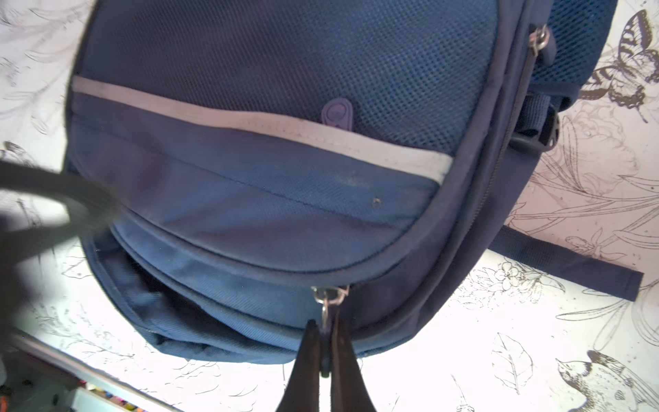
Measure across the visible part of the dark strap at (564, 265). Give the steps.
Actual size ≈ 2.3 cm
Opposite edges: (561, 277), (570, 250)
Size in pixels = √((570 − 561)² + (277 − 250)²) = 28 px
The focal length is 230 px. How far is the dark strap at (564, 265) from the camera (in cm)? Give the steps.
Distance = focal length × actual size ÷ size in pixels = 230 × 2.3 ÷ 28 = 18.9 cm
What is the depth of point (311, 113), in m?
0.092
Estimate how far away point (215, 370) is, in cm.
22.6
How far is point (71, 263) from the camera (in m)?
0.245
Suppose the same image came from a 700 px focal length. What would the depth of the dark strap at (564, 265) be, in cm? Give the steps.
Distance = focal length × actual size ÷ size in pixels = 700 × 2.3 ÷ 28 = 57.5 cm
